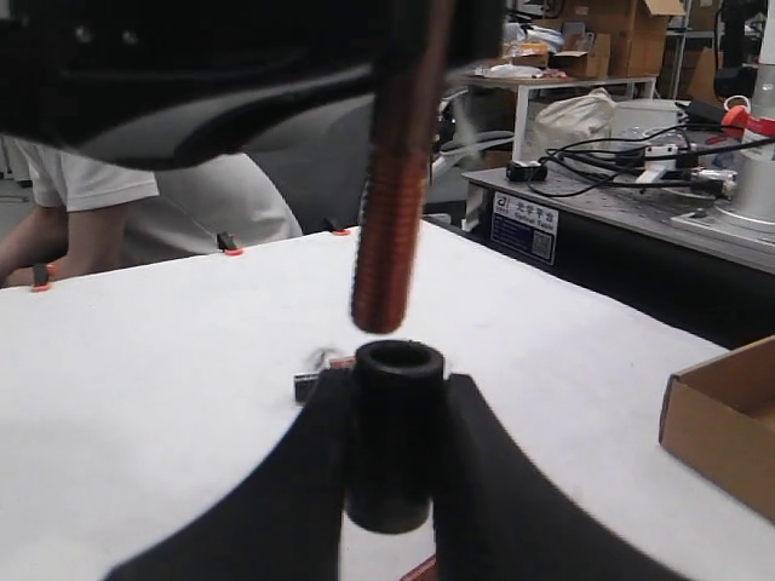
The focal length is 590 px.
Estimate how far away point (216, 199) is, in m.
1.024
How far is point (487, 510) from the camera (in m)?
0.074
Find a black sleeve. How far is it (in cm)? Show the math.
Location: (394, 435)
Endpoints: (392, 534), (399, 341)
Size in the image = √((399 - 392)² + (534 - 341)²) = 193 px
Real size ≈ 3.5 cm
Distance from the camera = focal length × real size / size in the image = 590 × 3.5 / 193 = 10.7 cm
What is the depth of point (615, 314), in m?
0.556
